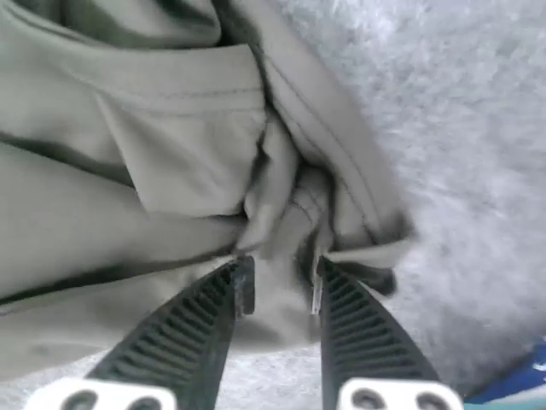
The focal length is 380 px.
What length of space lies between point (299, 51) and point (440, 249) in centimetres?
10.7

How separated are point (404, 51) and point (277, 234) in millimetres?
81

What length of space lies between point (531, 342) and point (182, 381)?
197 mm

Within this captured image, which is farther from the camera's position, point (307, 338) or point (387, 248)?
point (307, 338)

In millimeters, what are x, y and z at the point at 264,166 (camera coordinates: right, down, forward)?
(-6, -14, 142)

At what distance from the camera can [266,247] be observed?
15.2cm

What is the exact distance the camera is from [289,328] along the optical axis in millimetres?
173

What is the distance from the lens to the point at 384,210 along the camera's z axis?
0.488ft

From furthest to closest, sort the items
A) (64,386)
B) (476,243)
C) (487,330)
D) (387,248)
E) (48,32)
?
1. (487,330)
2. (476,243)
3. (387,248)
4. (48,32)
5. (64,386)

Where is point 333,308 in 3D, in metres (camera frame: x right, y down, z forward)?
(0.014, 0.028, 0.104)

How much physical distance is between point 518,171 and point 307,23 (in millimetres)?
101

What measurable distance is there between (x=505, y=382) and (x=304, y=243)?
14.5cm

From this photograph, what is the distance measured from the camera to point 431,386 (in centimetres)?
7.4

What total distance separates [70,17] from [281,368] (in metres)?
0.192

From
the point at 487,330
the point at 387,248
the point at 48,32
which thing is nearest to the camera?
the point at 48,32

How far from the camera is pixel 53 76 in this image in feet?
0.422

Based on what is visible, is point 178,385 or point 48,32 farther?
point 48,32

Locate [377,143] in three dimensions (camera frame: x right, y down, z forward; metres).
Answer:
(0.037, -0.024, 0.147)

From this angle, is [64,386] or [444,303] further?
[444,303]

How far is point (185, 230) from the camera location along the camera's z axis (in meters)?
0.153

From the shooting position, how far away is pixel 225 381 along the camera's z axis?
22.7cm

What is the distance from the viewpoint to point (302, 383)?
0.224 m

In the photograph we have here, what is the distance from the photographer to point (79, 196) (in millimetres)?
143
